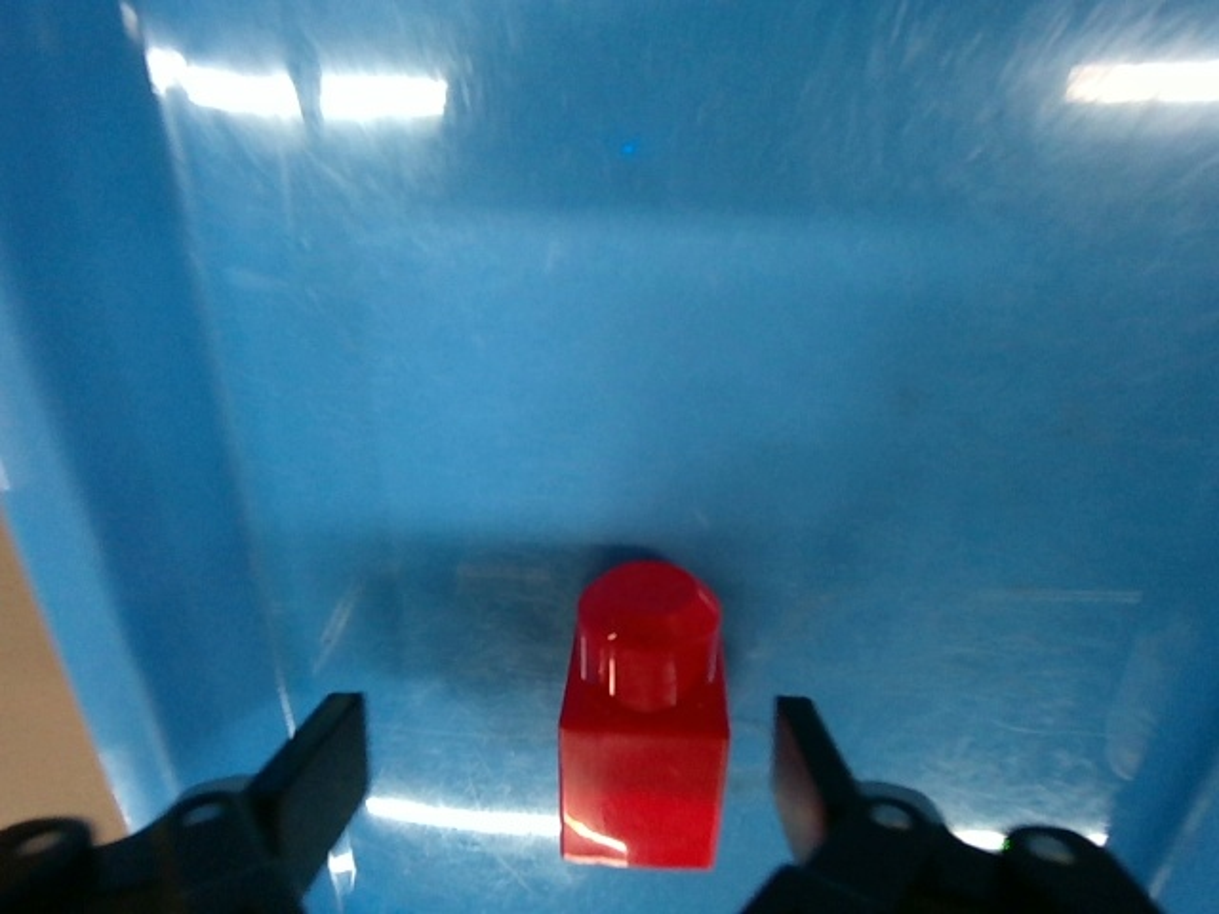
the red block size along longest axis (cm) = 6.1
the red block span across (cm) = 3.1
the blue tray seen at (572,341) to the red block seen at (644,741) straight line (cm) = 7.4
